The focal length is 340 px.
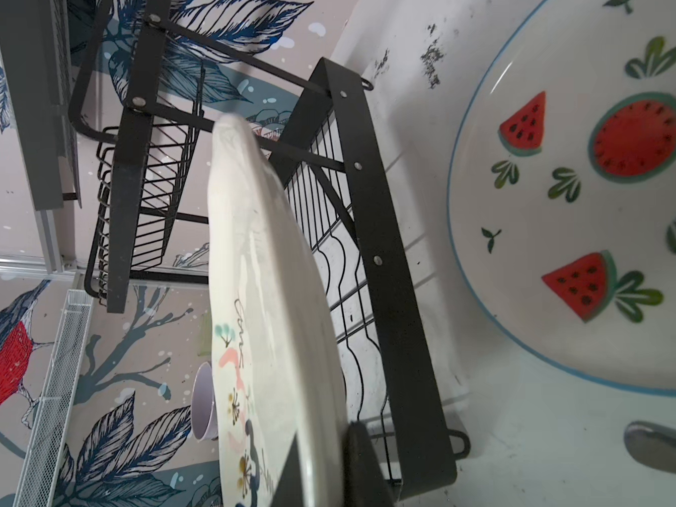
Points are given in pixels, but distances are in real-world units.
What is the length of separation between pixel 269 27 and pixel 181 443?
865 mm

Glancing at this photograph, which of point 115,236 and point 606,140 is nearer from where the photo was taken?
point 606,140

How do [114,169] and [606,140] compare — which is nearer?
[606,140]

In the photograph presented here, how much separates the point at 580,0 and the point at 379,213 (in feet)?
0.596

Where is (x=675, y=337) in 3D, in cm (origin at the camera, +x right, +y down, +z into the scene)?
(14.5, 3.4, 15.0)

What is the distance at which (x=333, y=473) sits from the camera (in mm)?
75

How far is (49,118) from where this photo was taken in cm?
40.6

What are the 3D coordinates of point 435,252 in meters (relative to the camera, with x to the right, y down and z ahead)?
(0.085, -0.001, 0.301)

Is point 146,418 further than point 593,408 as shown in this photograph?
Yes

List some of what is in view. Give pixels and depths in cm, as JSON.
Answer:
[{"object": "watermelon-patterned plate", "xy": [633, 220], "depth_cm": 16.8}]

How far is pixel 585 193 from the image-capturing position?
18.8 cm

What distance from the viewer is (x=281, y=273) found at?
3.69 inches

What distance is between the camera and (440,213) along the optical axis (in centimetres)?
30.1

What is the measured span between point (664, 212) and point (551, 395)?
0.371 ft

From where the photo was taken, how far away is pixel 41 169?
0.458 m

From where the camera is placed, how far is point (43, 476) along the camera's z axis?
638 mm

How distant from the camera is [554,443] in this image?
206mm

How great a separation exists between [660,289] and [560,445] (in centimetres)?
10.3
